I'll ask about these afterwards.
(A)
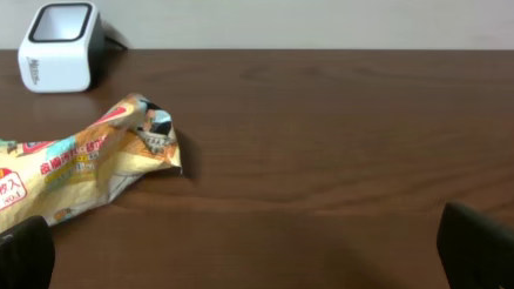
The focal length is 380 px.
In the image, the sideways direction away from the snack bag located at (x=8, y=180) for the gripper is right.
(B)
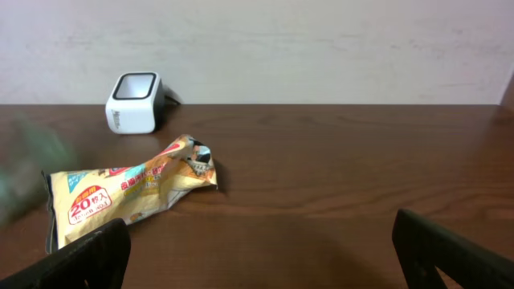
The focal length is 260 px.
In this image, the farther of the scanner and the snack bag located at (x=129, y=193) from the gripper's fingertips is the scanner.
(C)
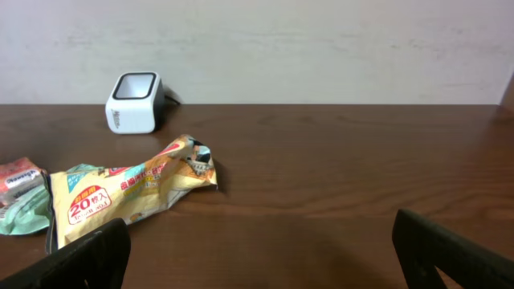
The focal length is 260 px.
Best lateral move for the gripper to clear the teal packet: right.
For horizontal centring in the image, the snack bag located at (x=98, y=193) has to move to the right.
